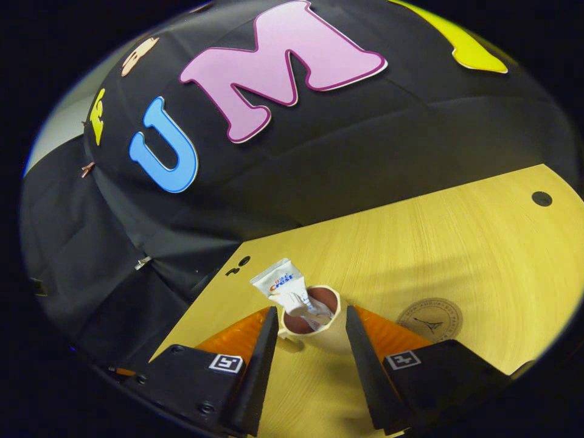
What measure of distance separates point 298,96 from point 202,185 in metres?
0.398

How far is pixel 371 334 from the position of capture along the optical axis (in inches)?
3.52

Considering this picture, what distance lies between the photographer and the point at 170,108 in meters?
0.358

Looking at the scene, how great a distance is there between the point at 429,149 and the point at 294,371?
0.521 m

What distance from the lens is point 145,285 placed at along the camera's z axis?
752mm

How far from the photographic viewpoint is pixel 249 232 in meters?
0.688

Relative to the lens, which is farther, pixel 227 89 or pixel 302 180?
pixel 302 180

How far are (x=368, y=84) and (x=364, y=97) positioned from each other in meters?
0.030

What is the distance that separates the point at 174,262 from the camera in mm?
838

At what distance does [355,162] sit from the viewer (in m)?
0.380

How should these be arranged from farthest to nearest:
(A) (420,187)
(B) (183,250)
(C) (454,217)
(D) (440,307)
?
1. (B) (183,250)
2. (A) (420,187)
3. (C) (454,217)
4. (D) (440,307)

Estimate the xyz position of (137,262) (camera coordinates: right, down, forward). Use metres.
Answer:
(-0.785, 0.239, 0.737)

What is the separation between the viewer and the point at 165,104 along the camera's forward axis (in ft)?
1.154

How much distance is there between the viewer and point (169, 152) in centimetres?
46.8

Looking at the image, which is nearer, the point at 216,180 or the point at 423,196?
the point at 423,196

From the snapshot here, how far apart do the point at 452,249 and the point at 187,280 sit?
108.9 centimetres

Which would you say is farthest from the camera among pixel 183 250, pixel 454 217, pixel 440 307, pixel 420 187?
pixel 183 250

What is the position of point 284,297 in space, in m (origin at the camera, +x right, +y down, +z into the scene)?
(-0.009, 0.094, 0.191)

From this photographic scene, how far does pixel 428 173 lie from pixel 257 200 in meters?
0.446

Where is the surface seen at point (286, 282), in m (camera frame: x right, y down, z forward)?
(-0.007, 0.076, 0.198)

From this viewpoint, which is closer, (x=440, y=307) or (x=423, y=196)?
(x=440, y=307)

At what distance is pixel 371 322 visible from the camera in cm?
10.5

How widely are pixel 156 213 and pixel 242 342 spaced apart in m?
0.867
